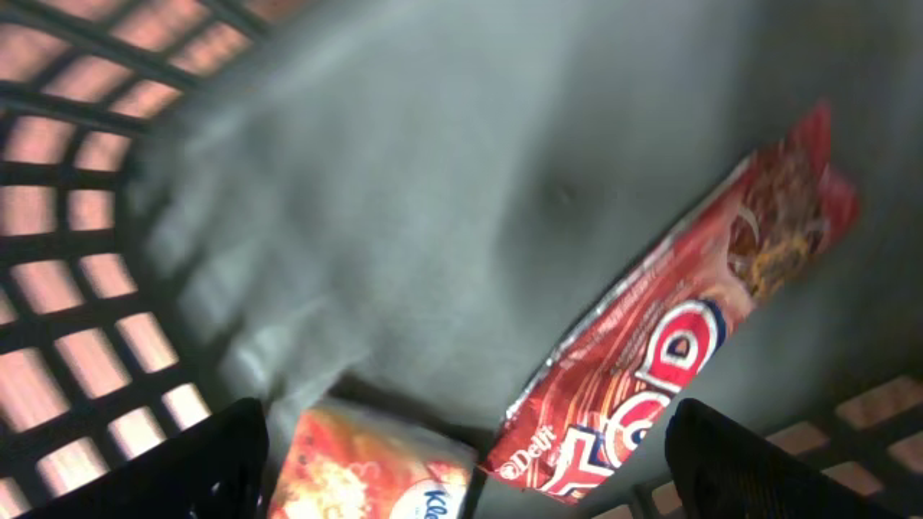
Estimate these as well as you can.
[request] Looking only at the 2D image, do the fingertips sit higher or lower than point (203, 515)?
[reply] higher
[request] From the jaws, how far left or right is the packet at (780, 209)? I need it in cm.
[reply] right: 10.7 centimeters
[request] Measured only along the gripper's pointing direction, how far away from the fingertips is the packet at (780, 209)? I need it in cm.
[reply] about 7.8 centimeters
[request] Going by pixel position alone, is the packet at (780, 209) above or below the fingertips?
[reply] above
